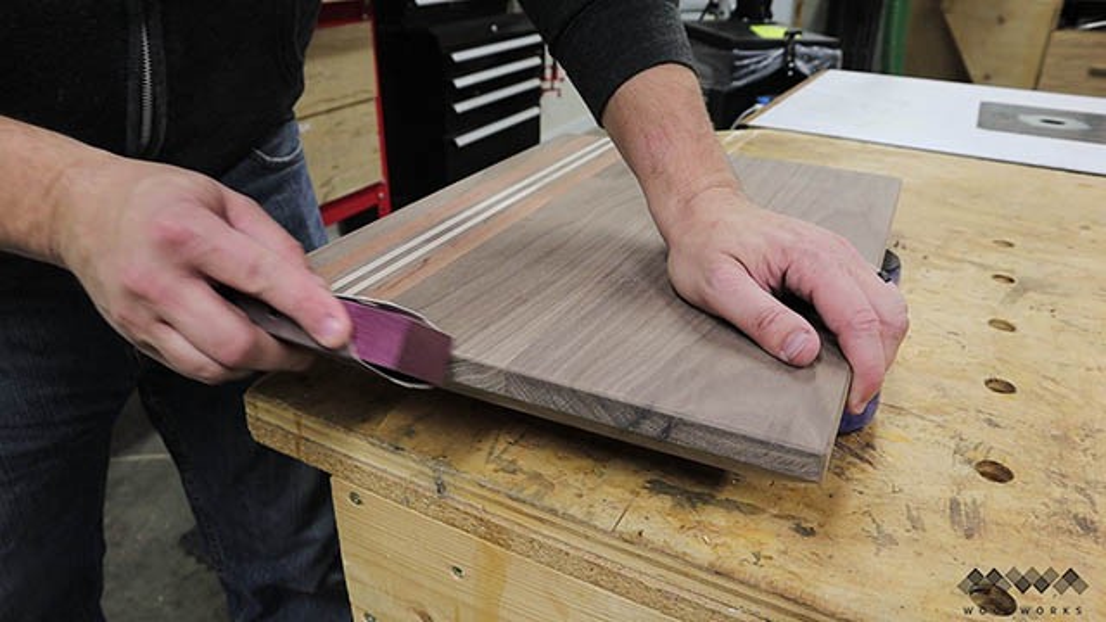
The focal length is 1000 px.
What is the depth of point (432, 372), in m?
0.47
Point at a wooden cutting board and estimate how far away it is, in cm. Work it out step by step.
Pixel: (612, 306)
Endpoints: (322, 249), (845, 363)
Apparent size = sqrt((845 - 322)^2 + (363 - 249)^2) = 535 px
Actual size: about 29.0 cm
Distance from the camera = focal length * actual size / apparent size = 1000 * 29.0 / 535 = 54.2 cm
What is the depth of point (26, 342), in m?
0.66
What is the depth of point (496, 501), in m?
0.48
